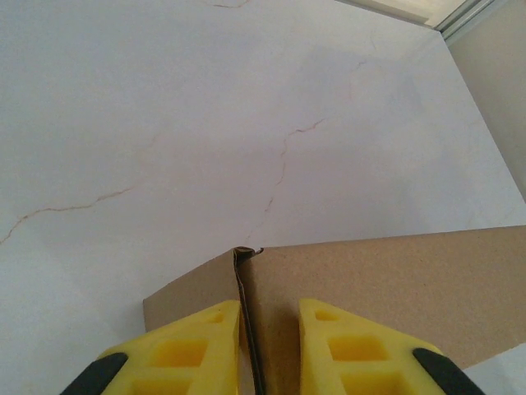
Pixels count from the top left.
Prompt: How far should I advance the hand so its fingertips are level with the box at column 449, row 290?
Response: 1.6in

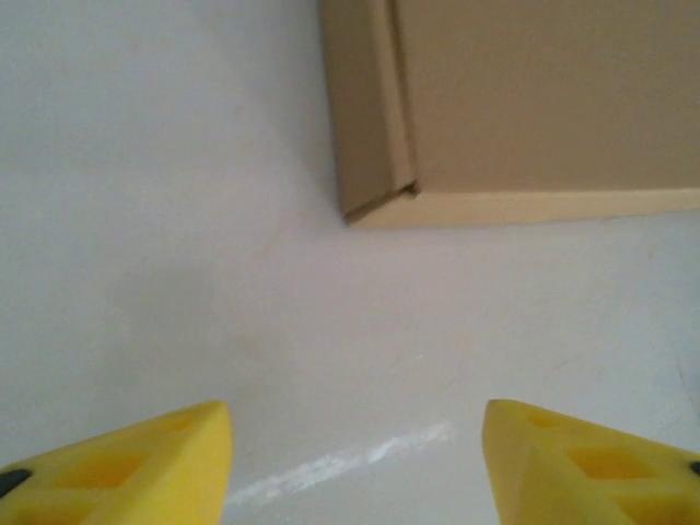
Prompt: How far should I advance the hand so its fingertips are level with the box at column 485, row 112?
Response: 3.4in

